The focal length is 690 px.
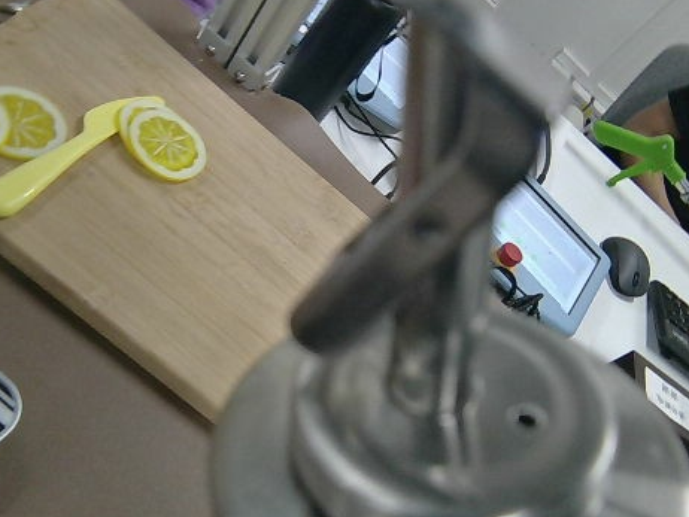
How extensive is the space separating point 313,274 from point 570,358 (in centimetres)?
36.1

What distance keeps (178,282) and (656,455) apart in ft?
1.135

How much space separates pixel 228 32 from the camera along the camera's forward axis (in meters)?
0.583

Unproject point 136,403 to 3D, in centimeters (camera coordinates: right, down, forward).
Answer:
(-12.2, 8.5, 40.0)

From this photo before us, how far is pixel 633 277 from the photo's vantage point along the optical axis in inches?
39.60

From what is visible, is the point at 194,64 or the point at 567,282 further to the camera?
the point at 567,282

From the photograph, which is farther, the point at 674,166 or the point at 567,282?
the point at 674,166

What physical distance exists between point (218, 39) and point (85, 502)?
1.285 feet

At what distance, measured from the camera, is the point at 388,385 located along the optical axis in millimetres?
149

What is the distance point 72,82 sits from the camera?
48.4 cm

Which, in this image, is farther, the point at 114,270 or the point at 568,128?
the point at 568,128

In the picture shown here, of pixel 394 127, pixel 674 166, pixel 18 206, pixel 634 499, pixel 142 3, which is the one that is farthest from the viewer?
pixel 674 166

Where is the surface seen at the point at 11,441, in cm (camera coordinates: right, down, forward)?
(-17.2, 9.5, 35.1)

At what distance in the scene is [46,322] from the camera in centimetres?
39.7

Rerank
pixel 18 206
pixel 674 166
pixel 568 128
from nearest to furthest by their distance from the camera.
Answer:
1. pixel 18 206
2. pixel 674 166
3. pixel 568 128

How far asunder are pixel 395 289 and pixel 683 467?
0.074 metres

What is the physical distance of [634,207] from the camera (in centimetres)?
119.5

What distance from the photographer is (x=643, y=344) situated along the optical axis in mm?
963

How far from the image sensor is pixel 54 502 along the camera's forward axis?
0.347m

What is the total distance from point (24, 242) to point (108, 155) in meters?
0.095

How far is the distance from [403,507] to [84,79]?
0.447 meters

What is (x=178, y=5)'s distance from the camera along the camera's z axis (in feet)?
2.010

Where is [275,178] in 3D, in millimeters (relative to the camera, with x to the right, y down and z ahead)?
(-55, -64, 547)
